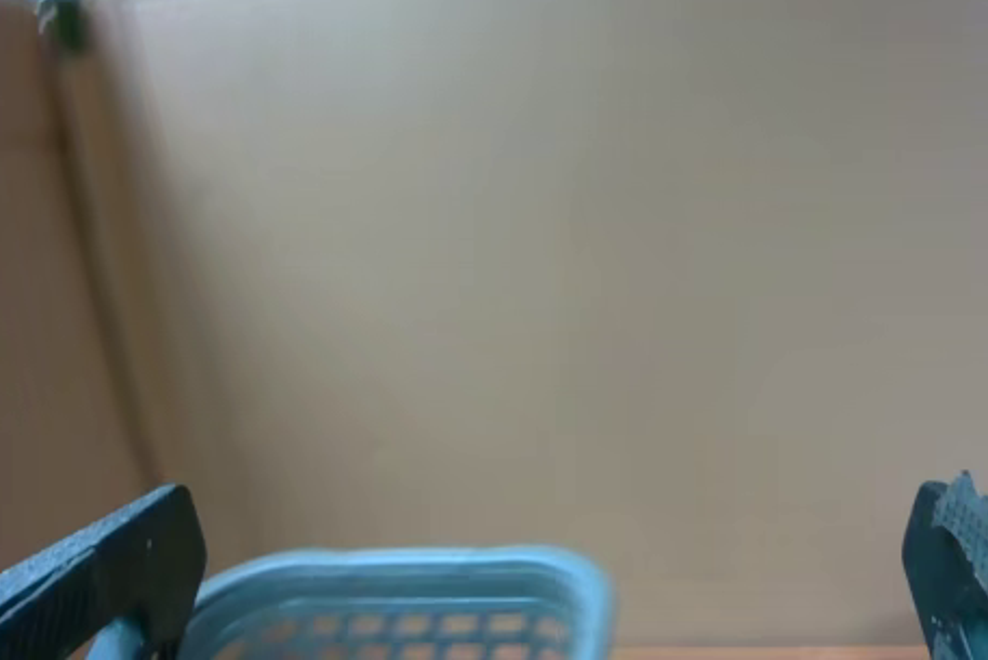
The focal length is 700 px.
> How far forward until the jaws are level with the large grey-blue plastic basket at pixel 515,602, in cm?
25.7 centimeters
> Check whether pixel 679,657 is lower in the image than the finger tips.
yes
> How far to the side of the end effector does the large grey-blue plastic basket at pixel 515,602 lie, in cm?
2.8 centimeters to the left
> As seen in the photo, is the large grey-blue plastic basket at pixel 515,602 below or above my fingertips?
below
